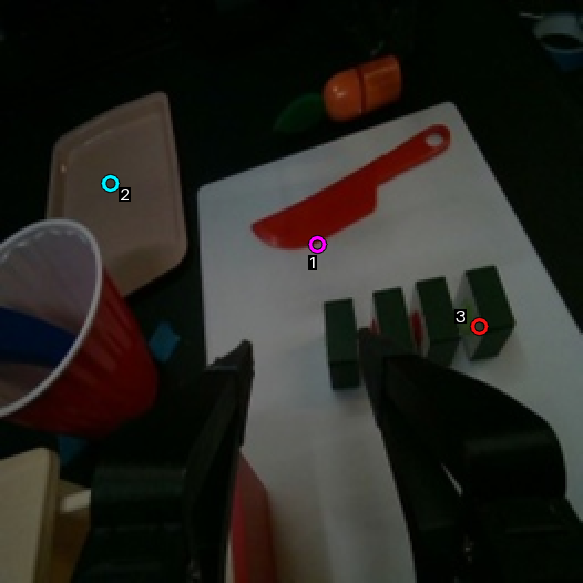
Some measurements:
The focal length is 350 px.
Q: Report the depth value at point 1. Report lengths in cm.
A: 28.1
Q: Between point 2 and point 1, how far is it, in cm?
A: 22.3
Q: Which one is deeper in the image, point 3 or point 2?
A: point 2
